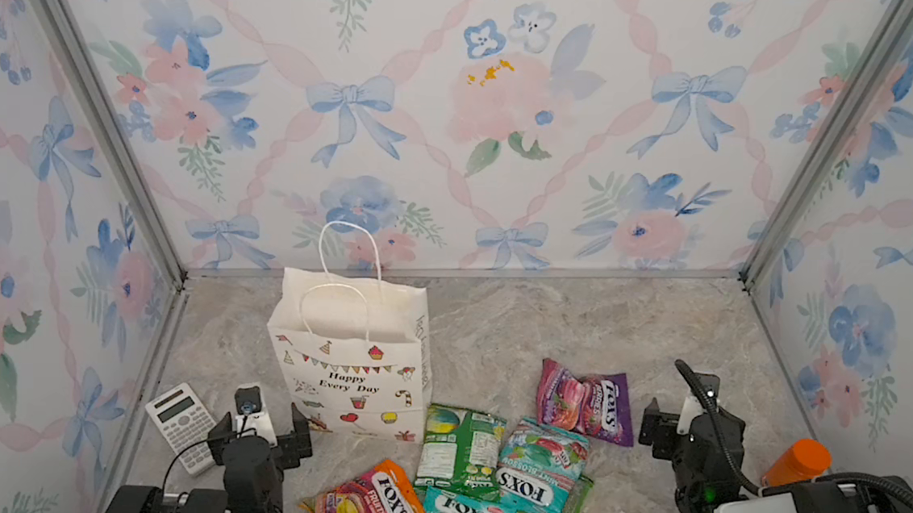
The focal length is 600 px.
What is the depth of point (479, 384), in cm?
106.6
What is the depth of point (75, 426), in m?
0.929
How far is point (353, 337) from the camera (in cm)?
78.4
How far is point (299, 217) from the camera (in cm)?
116.4
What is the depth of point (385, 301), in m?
0.878
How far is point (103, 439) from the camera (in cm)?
101.2
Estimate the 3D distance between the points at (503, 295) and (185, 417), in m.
0.626
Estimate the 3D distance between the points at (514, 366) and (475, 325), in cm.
11.9
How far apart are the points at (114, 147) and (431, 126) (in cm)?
53.1
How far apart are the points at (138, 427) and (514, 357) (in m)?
0.669
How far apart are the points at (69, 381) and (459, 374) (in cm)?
62.1
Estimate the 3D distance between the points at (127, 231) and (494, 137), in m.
0.683
